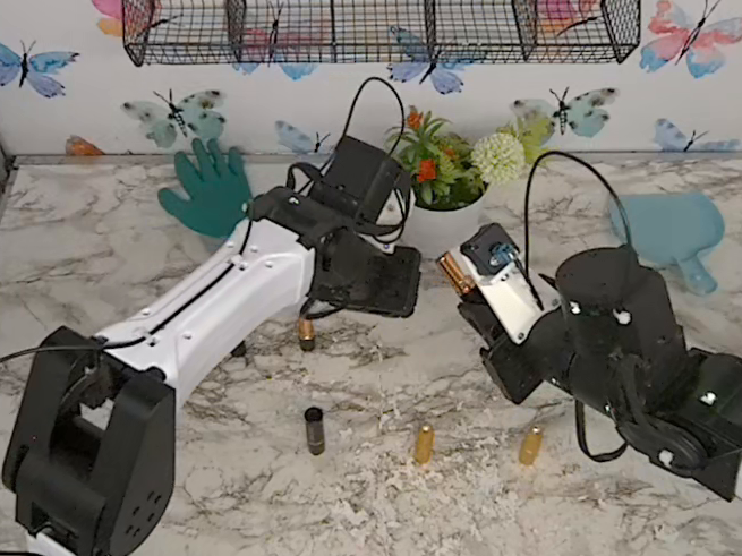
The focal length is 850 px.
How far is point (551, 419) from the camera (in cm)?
97.3
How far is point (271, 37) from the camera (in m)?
1.123
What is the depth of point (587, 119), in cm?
123.0
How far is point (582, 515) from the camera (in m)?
0.903
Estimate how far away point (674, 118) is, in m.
1.233
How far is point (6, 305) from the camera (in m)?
1.082
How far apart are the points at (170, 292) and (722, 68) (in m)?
0.893
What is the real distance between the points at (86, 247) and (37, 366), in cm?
63.9
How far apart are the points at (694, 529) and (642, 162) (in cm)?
53.9
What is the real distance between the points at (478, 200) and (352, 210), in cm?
34.5
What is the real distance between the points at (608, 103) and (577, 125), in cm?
5.4
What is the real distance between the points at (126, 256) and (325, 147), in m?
0.331
